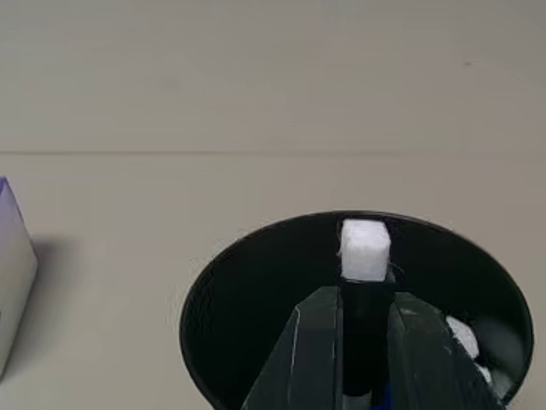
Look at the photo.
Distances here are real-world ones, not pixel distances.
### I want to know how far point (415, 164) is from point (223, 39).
I get 334 millimeters.

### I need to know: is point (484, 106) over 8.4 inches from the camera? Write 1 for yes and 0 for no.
1

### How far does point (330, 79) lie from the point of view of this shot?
It's roughly 560 millimeters from the lens.

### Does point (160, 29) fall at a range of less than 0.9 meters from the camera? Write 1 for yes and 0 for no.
1

